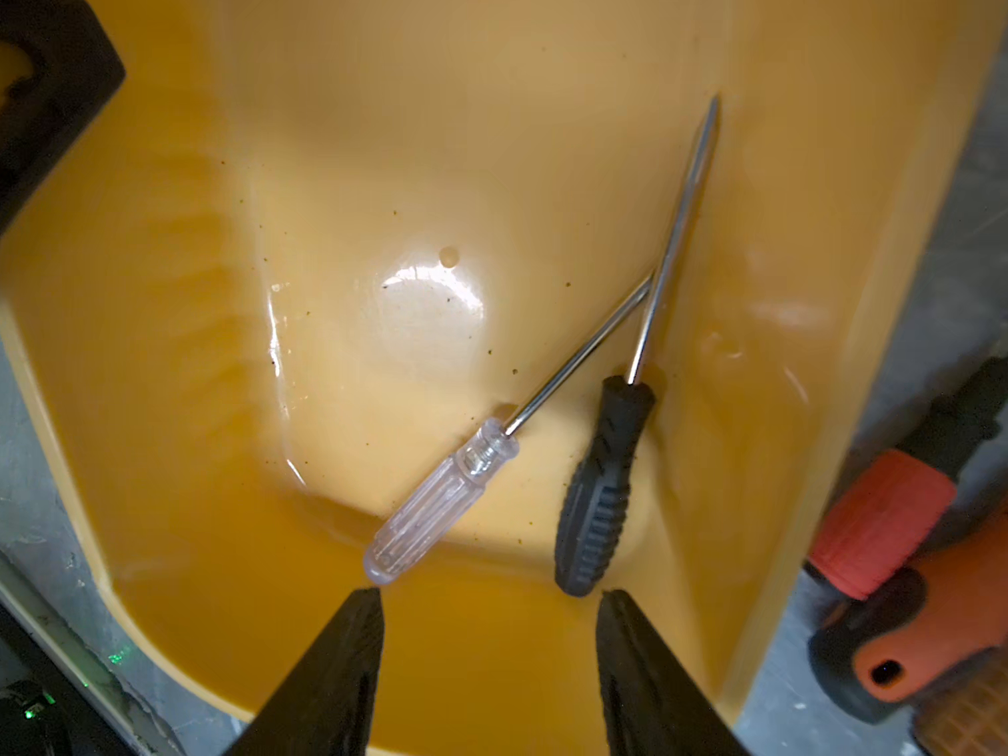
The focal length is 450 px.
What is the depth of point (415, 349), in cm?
15.1
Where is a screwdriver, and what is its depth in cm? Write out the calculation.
Location: (447, 493)
Edges: (369, 577), (649, 277)
Size in pixels = √((649 - 369)² + (577 - 277)²) = 410 px
True size ≈ 13.3 cm
Distance = focal length × true size / size in pixels = 450 × 13.3 / 410 = 14.6 cm
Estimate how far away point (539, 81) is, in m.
0.122
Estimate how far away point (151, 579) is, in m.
0.131
